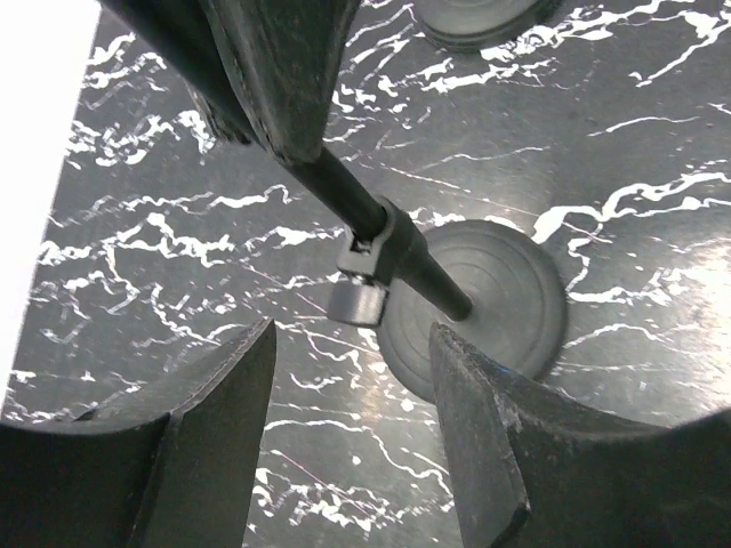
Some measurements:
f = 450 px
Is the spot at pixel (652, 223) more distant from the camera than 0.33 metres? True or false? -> false
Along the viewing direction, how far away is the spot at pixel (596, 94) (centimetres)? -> 27.4
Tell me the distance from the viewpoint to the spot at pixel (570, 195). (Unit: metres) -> 0.266
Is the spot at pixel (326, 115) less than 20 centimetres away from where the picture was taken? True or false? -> true
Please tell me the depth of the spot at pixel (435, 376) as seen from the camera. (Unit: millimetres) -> 137
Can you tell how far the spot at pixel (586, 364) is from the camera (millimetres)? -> 241
